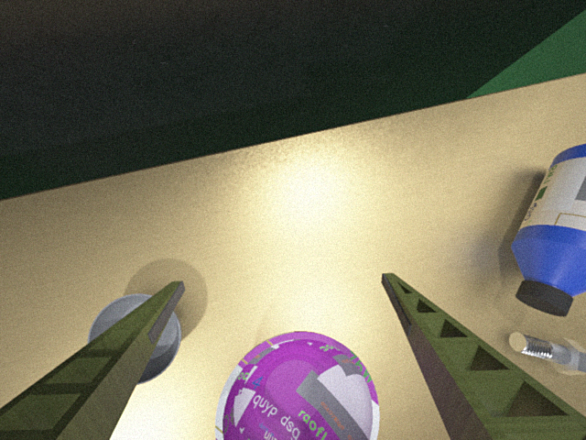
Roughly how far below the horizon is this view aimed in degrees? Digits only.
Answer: 81
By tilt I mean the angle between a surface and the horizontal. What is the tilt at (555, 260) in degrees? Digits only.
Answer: 60
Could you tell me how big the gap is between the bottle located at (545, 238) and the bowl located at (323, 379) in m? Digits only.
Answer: 0.137
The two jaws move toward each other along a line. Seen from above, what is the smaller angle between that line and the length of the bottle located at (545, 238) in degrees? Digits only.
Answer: 55
